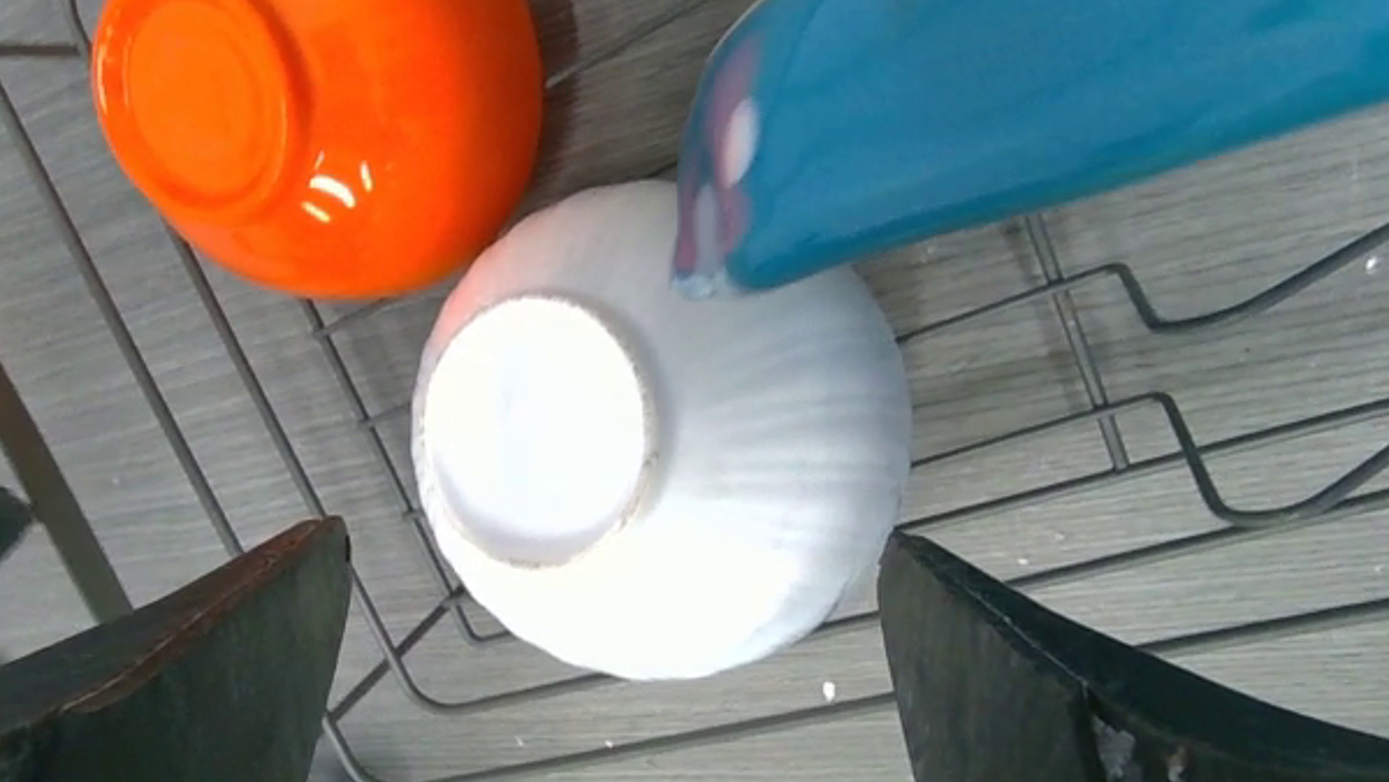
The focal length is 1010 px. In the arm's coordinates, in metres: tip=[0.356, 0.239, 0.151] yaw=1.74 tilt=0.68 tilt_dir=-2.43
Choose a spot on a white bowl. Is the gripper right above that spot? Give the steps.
White bowl: pixel (659, 437)
Where the gripper would land: (696, 470)
Offset right in the picture ≈ -0.007 m
Offset up in the picture ≈ 0.006 m
Picture right, in the arm's axes = (cos(yaw), sin(yaw)) = (cos(1.74), sin(1.74)) = (-0.168, 0.986)
Picture up, in the arm's axes = (-sin(yaw), cos(yaw)) = (-0.986, -0.168)
Move = offset right × picture right + offset up × picture up = -0.007 × (-0.168, 0.986) + 0.006 × (-0.986, -0.168) = (-0.005, -0.008) m
Goal = tip + move = (0.356, 0.239) + (-0.005, -0.008) = (0.351, 0.231) m
Distance to move = √((-0.005)² + (-0.008)²) = 0.009 m
Lined up (within 0.02 m)? 0.009 < 0.02, so yes
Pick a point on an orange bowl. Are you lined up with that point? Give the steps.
Orange bowl: pixel (316, 49)
Where the gripper would land: (696, 470)
Offset right in the picture ≈ -0.088 m
Offset up in the picture ≈ 0.075 m
Picture right, in the arm's axes = (cos(yaw), sin(yaw)) = (cos(1.74), sin(1.74)) = (-0.168, 0.986)
Picture up, in the arm's axes = (-sin(yaw), cos(yaw)) = (-0.986, -0.168)
Move = offset right × picture right + offset up × picture up = -0.088 × (-0.168, 0.986) + 0.075 × (-0.986, -0.168) = (-0.059, -0.099) m
Goal = tip + move = (0.356, 0.239) + (-0.059, -0.099) = (0.297, 0.140) m
Distance to move = √((-0.059)² + (-0.099)²) = 0.115 m
Lined up (within 0.02 m)? 0.115 ≥ 0.02, so no
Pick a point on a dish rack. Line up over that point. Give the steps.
Dish rack: pixel (1369, 486)
Where the gripper would land: (696, 470)
Offset right in the picture ≈ 0.131 m
Offset up in the picture ≈ -0.019 m
Picture right, in the arm's axes = (cos(yaw), sin(yaw)) = (cos(1.74), sin(1.74)) = (-0.168, 0.986)
Picture up, in the arm's axes = (-sin(yaw), cos(yaw)) = (-0.986, -0.168)
Move = offset right × picture right + offset up × picture up = 0.131 × (-0.168, 0.986) + (-0.019) × (-0.986, -0.168) = (-0.003, 0.132) m
Goal = tip + move = (0.356, 0.239) + (-0.003, 0.132) = (0.353, 0.371) m
Distance to move = √((-0.003)² + 0.132²) = 0.132 m
Lined up before moving (within 0.02 m)? 0.132 ≥ 0.02, so no
